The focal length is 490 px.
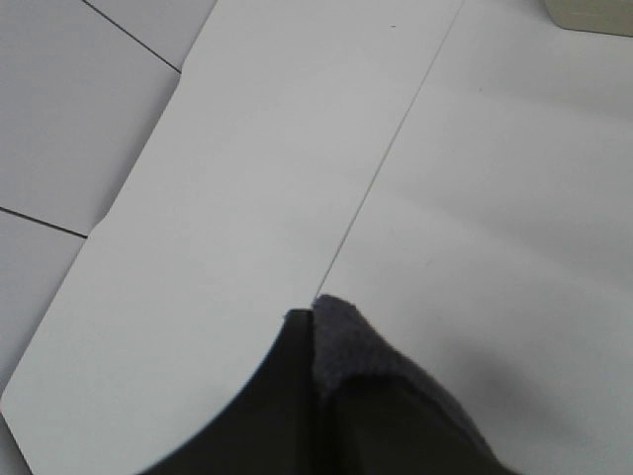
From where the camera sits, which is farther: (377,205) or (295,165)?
(295,165)

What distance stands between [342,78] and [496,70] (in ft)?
0.80

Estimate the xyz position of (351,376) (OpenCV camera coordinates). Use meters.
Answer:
(0.006, 0.028, 0.086)

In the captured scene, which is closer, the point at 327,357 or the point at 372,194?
the point at 327,357

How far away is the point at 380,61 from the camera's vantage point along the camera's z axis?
743 millimetres

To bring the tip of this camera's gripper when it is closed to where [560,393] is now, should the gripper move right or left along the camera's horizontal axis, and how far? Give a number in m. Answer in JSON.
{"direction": "right", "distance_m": 0.228}

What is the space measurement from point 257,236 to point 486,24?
441 mm

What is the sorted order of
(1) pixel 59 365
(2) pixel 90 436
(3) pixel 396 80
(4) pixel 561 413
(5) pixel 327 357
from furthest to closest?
(1) pixel 59 365
(2) pixel 90 436
(3) pixel 396 80
(4) pixel 561 413
(5) pixel 327 357

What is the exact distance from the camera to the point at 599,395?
0.44m

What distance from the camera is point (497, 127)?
0.59 meters

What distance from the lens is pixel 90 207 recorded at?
102.4 centimetres

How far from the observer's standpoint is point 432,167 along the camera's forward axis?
0.62 meters

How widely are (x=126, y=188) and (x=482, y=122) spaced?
0.74 meters

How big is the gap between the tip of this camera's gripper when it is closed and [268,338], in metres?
0.57

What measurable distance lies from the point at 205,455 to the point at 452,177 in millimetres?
577

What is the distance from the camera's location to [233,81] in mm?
946

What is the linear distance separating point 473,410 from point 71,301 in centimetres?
81.6

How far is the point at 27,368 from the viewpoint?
0.99 metres

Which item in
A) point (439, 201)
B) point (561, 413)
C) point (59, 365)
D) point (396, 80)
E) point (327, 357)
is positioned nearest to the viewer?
point (327, 357)

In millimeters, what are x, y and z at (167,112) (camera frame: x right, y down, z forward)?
(-314, -222, 1048)

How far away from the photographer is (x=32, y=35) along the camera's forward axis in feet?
2.83

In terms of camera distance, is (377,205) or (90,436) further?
(90,436)

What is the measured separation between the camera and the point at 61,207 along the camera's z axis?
0.98 meters

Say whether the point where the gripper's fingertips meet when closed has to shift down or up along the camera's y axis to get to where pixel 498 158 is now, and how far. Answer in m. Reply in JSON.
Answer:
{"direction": "up", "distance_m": 0.099}

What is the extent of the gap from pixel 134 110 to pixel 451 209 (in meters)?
0.73

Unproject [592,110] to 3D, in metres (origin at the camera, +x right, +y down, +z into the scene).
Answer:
(0.303, -0.115, 0.537)

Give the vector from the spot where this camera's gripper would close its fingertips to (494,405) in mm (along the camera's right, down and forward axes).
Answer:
(177, 155, 365)
